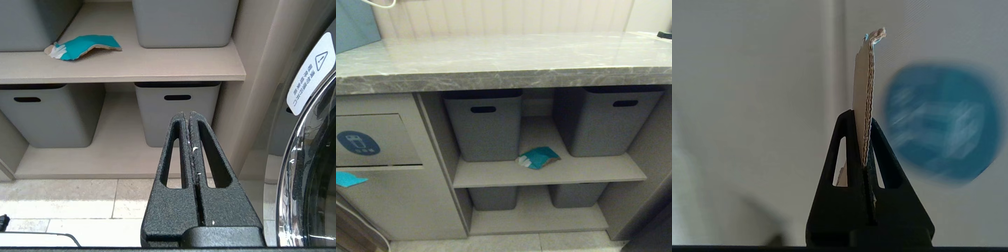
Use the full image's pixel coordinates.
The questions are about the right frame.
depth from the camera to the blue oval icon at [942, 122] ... 17.8 centimeters
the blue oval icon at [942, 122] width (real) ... 9.2 centimeters
